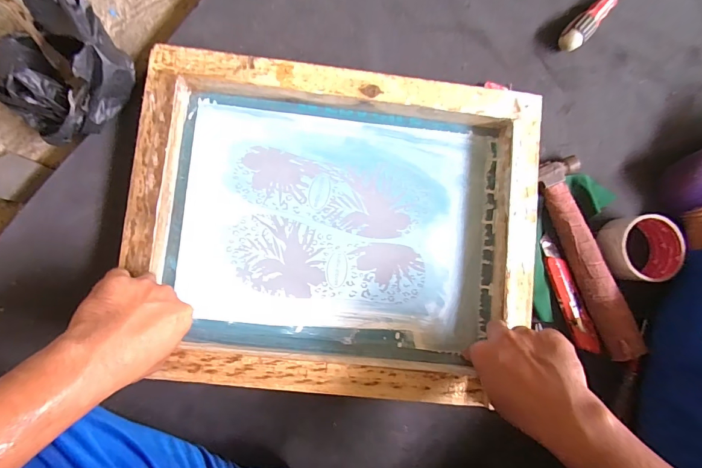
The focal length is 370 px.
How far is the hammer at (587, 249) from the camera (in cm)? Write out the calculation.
Edges: (553, 161), (626, 361)
Physical size across the line of sight: about 27.7 cm
Size in pixels = sqrt((626 - 553)^2 + (361 - 161)^2) = 213 px
Depth = focal length * physical size / size in pixels = 370 * 27.7 / 213 = 48.1 cm
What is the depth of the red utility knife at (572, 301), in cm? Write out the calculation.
Edges: (543, 234), (591, 352)
Physical size across the line of sight: about 16.5 cm
Size in pixels = sqrt((591 - 543)^2 + (352 - 234)^2) = 127 px
Depth = focal length * physical size / size in pixels = 370 * 16.5 / 127 = 48.1 cm
